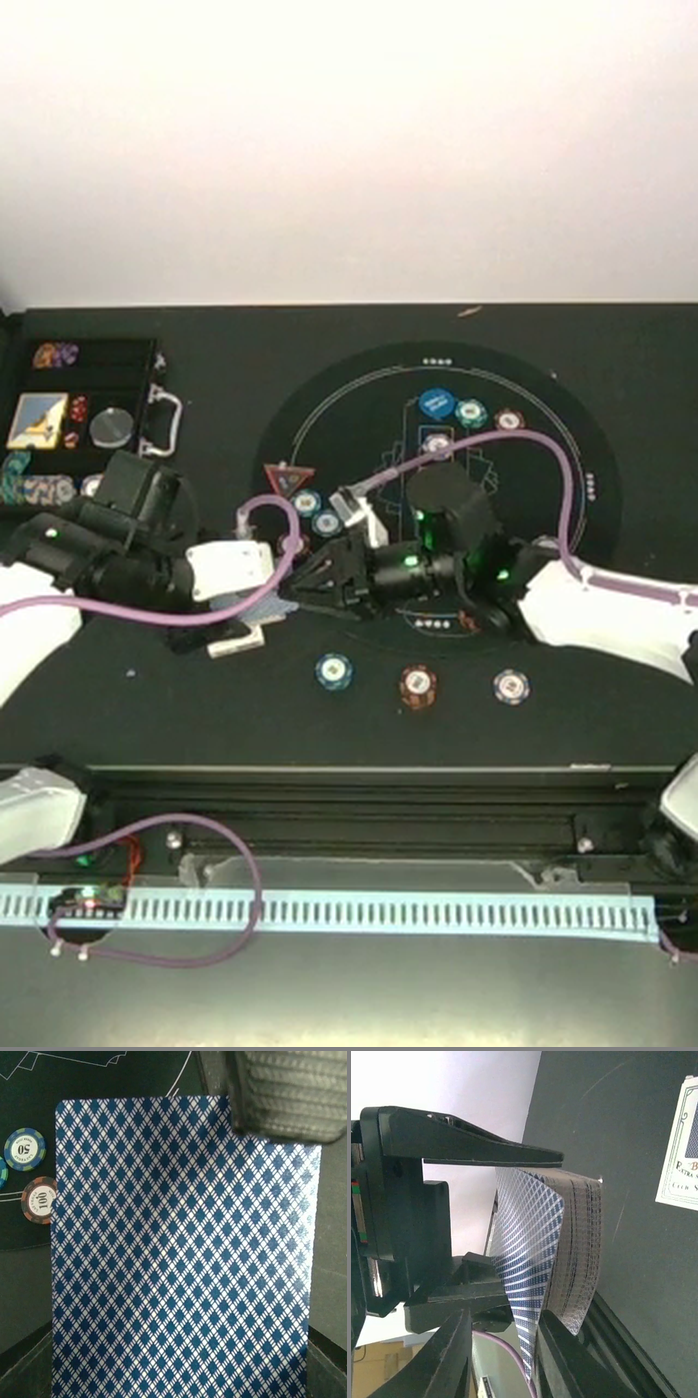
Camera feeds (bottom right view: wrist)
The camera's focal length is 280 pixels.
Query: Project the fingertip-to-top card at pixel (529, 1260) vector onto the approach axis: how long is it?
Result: Approx. 2.3cm.
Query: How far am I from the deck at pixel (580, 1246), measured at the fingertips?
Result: I estimate 3.8cm.
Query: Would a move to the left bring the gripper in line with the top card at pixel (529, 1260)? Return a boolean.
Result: false
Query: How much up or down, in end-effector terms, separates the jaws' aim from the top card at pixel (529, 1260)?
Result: Shift 1.0cm up to line up.
